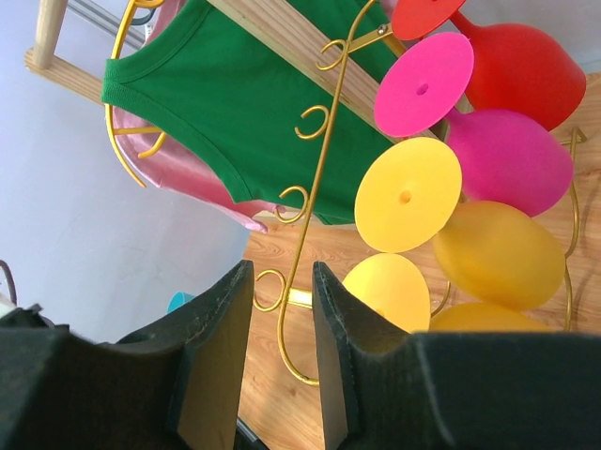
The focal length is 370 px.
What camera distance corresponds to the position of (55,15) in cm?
48.0

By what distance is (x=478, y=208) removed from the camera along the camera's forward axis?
26.7cm

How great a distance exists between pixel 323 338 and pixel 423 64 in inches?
8.64

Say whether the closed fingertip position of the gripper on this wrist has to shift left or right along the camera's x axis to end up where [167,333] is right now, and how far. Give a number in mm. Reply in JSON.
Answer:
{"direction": "left", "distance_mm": 21}

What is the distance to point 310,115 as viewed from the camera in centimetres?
46.6

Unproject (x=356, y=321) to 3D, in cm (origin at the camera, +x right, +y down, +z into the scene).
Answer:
(1.4, 2.3, 8.5)

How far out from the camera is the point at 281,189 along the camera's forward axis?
47.9cm

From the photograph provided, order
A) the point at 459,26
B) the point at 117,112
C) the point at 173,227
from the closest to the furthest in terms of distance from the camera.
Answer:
the point at 459,26
the point at 117,112
the point at 173,227

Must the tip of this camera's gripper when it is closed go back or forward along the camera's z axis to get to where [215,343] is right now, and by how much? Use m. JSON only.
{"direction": "back", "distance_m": 0.067}

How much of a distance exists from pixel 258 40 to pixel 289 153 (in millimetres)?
136

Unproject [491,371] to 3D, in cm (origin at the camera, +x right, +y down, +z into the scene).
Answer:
(1.7, 1.3, 3.1)

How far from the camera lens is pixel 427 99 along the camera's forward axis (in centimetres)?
23.5

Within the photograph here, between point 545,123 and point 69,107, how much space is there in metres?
0.871

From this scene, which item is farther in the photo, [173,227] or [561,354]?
[173,227]

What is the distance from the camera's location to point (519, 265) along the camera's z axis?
256mm

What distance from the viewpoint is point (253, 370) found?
2.639ft

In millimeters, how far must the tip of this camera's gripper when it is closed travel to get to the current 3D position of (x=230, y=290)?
43

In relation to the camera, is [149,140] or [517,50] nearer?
[517,50]

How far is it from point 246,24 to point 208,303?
33.9 centimetres

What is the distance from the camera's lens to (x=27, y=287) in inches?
30.38

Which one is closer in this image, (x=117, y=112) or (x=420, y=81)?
(x=420, y=81)

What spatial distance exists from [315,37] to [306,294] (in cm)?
50.1

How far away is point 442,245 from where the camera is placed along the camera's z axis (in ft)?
0.876

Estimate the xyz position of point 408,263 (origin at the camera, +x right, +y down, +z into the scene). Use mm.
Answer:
(60, 23, 199)

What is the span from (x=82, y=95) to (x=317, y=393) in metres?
0.732

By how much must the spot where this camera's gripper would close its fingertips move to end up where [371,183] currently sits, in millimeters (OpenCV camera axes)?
(56, -46, 99)

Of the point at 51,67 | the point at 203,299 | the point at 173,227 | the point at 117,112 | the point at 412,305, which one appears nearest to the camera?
the point at 203,299
